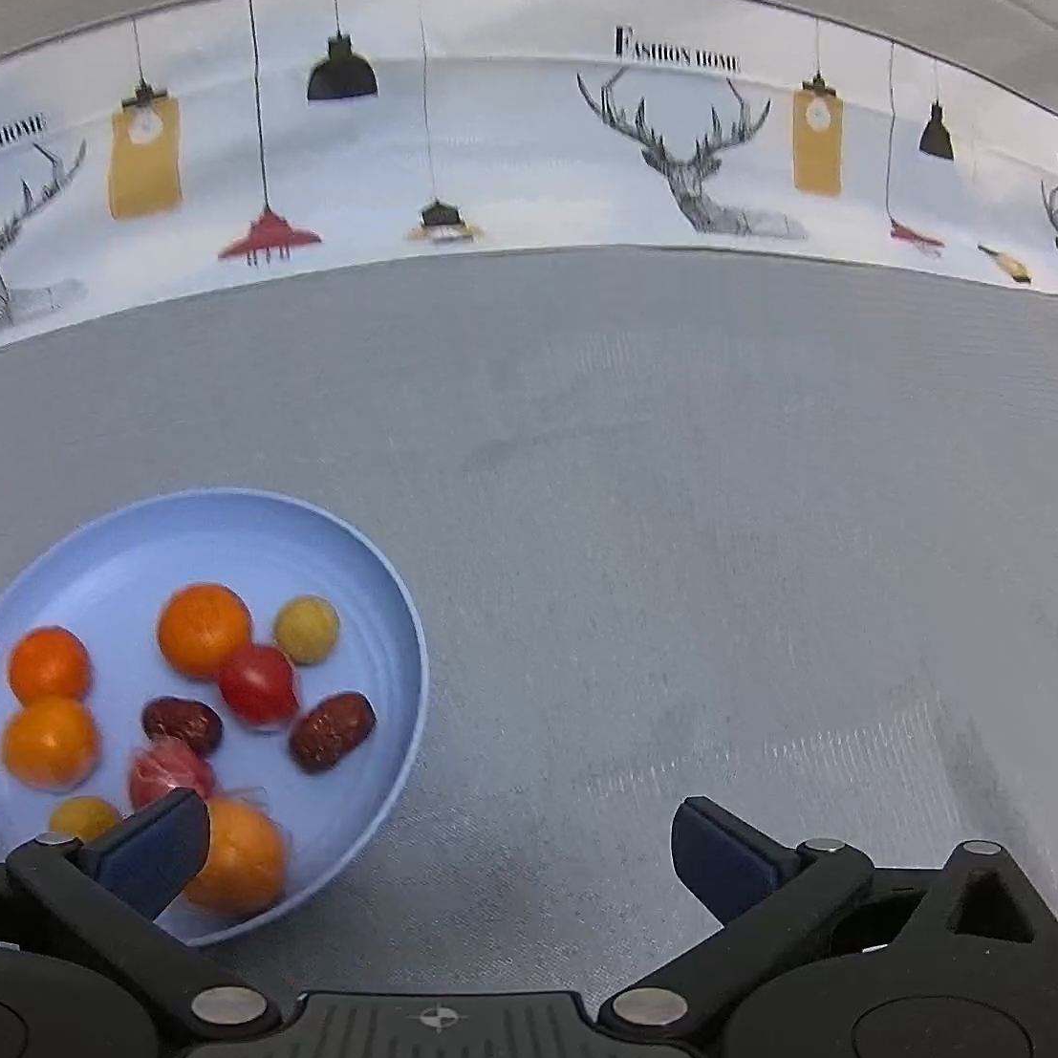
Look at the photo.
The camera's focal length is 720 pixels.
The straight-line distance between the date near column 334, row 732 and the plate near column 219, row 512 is 0.12 m.
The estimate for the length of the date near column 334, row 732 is 0.03 m.
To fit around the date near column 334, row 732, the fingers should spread 0.02 m.
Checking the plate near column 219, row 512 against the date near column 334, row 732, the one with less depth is the date.
